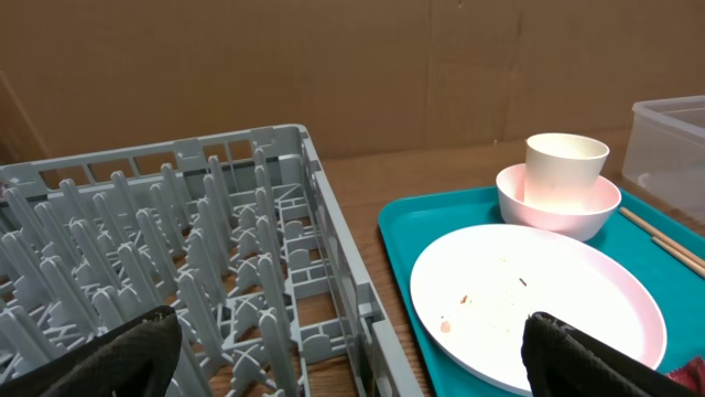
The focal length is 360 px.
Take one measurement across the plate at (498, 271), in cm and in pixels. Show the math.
True span ≈ 18.2 cm
Edges: (424, 326), (638, 281)
Apparent span = √((638 − 424)² + (326 − 281)²) = 219 px
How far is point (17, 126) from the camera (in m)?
0.526
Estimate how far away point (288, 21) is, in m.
0.497
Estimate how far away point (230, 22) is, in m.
0.490
